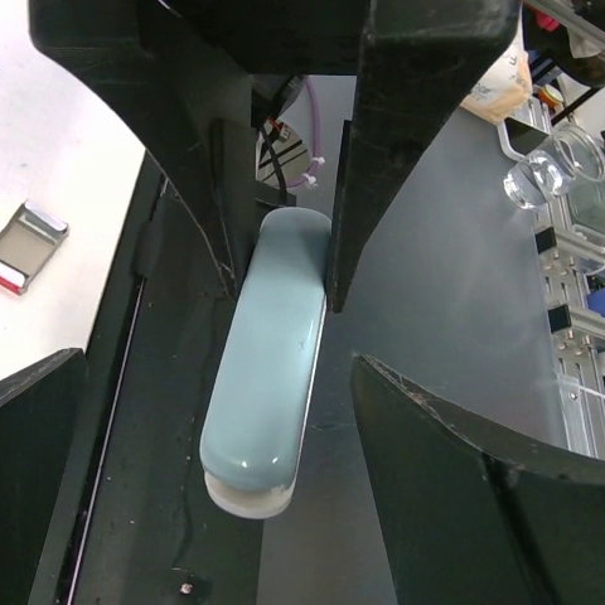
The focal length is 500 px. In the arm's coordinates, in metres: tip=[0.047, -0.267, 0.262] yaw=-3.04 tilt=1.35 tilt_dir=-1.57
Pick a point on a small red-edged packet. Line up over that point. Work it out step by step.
Small red-edged packet: at (22, 246)
Spot straight below the gripper: (212, 368)
Error right in the picture ≈ -0.079 m
Error up in the picture ≈ 0.161 m
Picture right, in the arm's axes = (cos(yaw), sin(yaw)) = (cos(-3.04), sin(-3.04)) = (-0.995, -0.101)
Picture up, in the arm's axes = (-sin(yaw), cos(yaw)) = (0.101, -0.995)
Move = error right × picture right + error up × picture up = -0.079 × (-0.995, -0.101) + 0.161 × (0.101, -0.995) = (0.095, -0.152) m
New position = tip + move = (0.047, -0.267) + (0.095, -0.152) = (0.142, -0.419) m
Distance to move = √(0.095² + (-0.152)²) = 0.179 m
Lined up already (within 0.02 m)? 0.179 ≥ 0.02, so no
